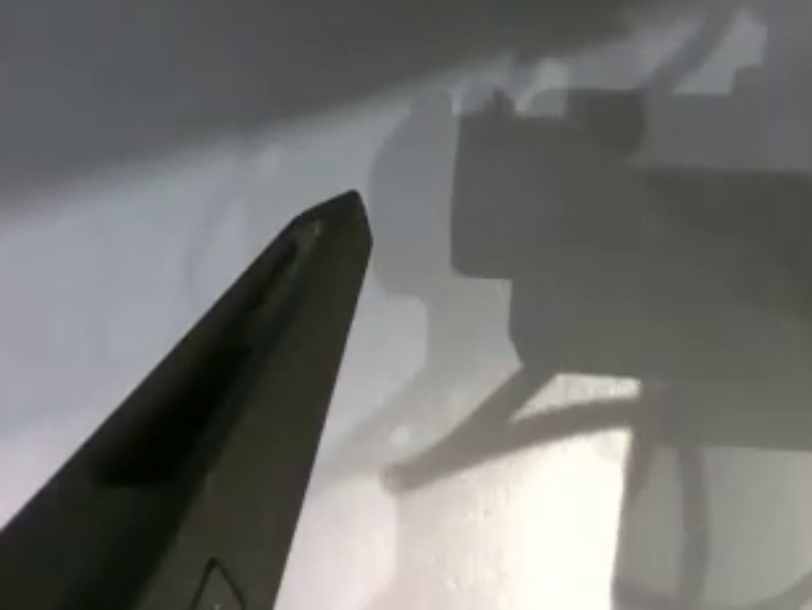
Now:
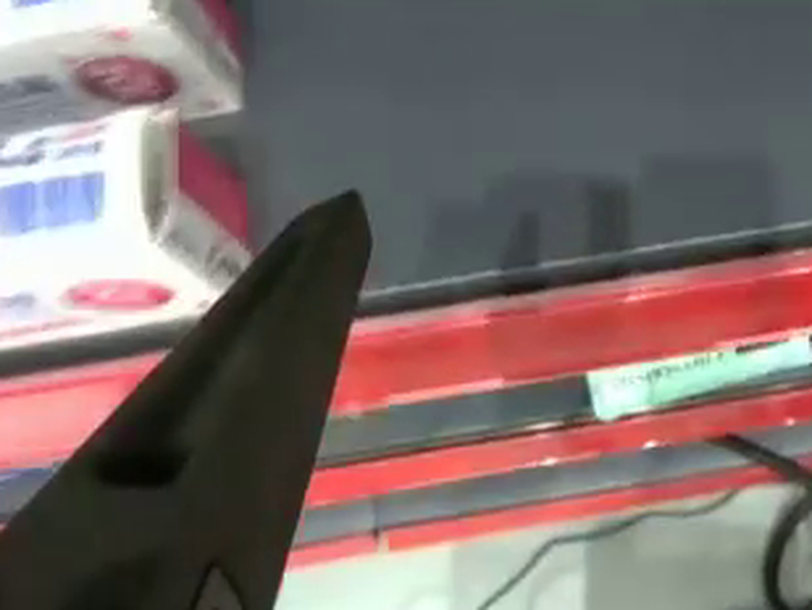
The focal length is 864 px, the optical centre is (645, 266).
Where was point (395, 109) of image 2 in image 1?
hidden
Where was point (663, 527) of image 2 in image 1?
hidden
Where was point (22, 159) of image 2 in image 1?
out of view
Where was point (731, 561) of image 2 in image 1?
out of view
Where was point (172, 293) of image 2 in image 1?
out of view
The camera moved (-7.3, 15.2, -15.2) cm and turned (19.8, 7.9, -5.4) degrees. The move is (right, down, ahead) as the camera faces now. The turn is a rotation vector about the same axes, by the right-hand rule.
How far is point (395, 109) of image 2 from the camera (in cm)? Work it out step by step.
Match in image 1: hidden, so can't triangulate
Estimated depth ≈ 30.5 cm
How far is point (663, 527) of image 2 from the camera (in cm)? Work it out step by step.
Match in image 1: hidden, so can't triangulate
Estimated depth ≈ 114.4 cm
